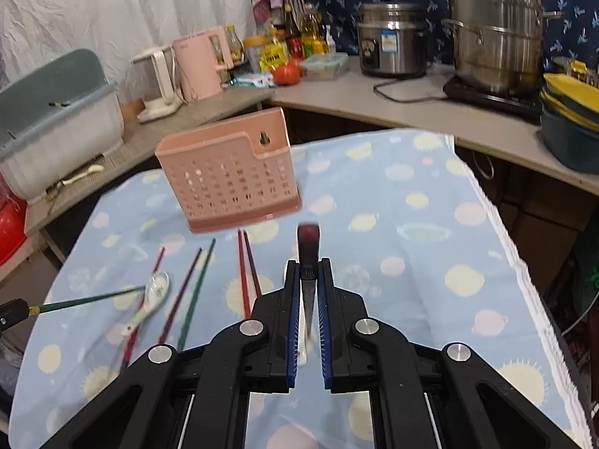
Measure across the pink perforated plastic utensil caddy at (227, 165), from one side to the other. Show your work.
Physical span ≈ 16.1 cm
Edge pixels: (216, 122), (242, 225)
Span in the image = sqrt((242 - 216)^2 + (225 - 122)^2) = 106 px
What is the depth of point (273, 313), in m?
0.084
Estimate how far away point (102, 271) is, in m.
0.399
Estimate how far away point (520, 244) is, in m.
0.677
